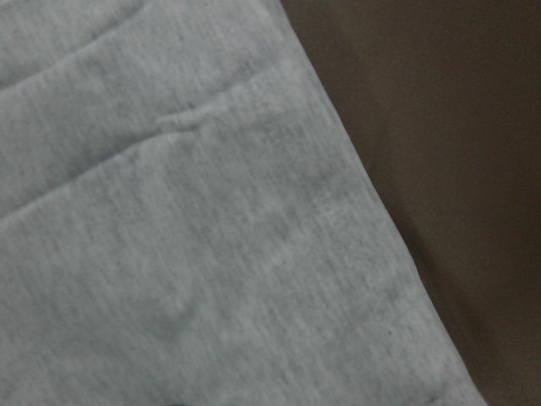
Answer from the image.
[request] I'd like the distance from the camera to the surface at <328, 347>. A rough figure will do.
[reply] Around 14 cm.
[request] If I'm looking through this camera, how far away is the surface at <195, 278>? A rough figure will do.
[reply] Roughly 13 cm from the viewpoint.
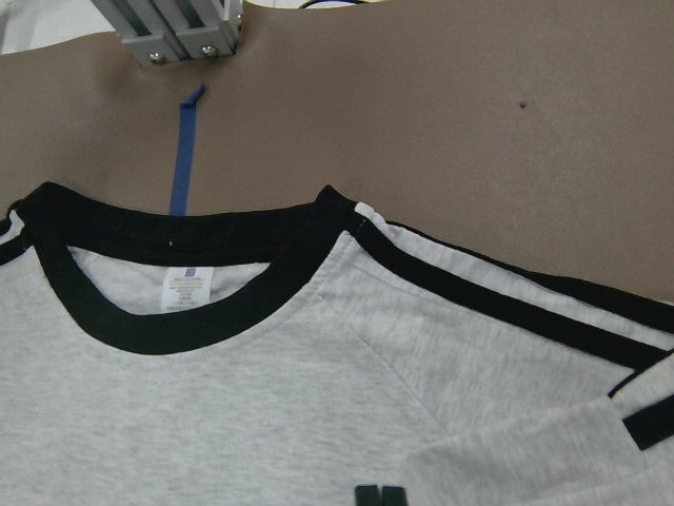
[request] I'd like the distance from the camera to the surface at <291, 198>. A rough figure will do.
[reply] Around 26 cm.
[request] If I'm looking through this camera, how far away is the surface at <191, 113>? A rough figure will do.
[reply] Roughly 29 cm from the viewpoint.
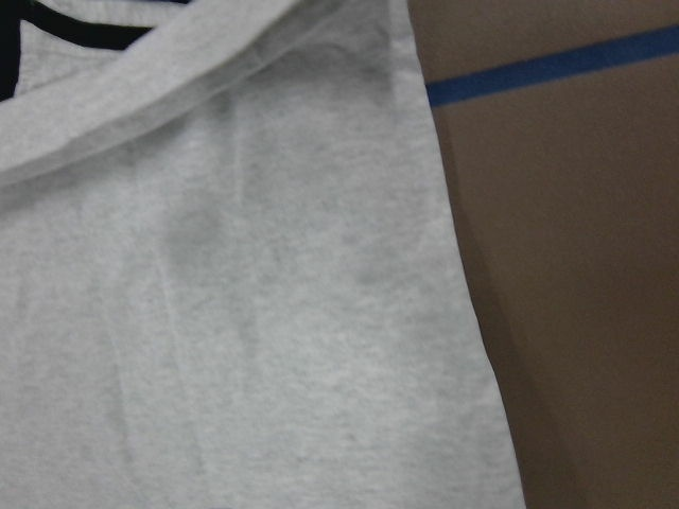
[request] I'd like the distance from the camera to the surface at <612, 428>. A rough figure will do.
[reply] Around 19 cm.
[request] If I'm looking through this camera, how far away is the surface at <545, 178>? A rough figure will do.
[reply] Roughly 19 cm from the viewpoint.
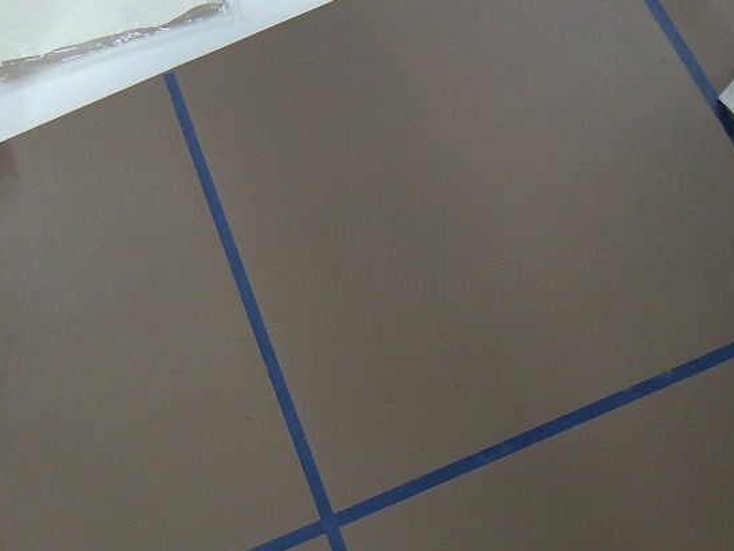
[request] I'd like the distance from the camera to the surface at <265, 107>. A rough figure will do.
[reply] Around 53 cm.
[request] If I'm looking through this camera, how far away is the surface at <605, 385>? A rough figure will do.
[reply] Roughly 45 cm from the viewpoint.
